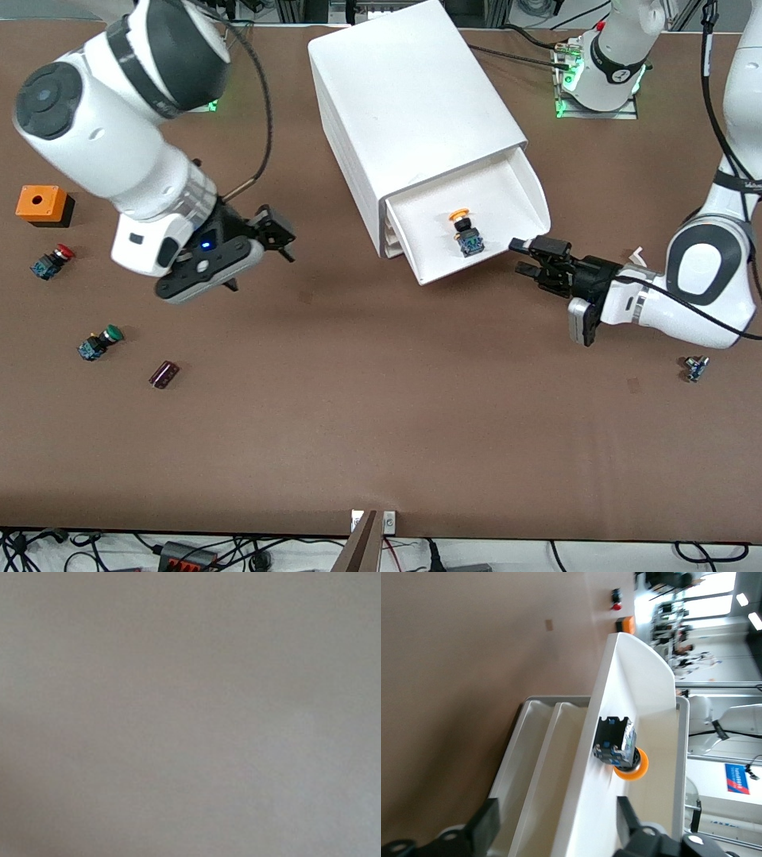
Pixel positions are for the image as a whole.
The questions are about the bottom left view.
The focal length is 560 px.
- What's the distance to the point at (x=28, y=682) from the camera position? (Unit: mm) Leave out the unit.
= 546
- Distance, the point at (x=96, y=613) to the point at (x=287, y=852)? (Unit: mm) Leave out the unit.
= 285
- Let me know whether the point at (x=326, y=698) is farther from the camera than 700 millimeters.
= No.
- In this picture, how far from the camera is the point at (x=216, y=674)? (Unit: mm) Leave out the unit.
= 524
- How far is the point at (x=173, y=841) from me, looking through this camera? (Unit: mm) Leave out the unit.
= 494
